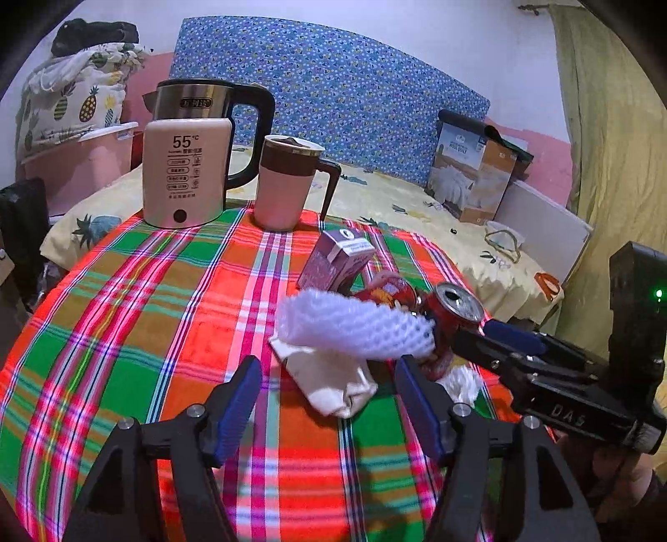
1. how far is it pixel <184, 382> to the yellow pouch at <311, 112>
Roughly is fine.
I can't see the yellow pouch here.
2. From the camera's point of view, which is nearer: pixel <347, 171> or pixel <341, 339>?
pixel <341, 339>
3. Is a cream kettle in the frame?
yep
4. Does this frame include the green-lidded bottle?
nope
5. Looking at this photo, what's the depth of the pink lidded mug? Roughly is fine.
roughly 328 mm
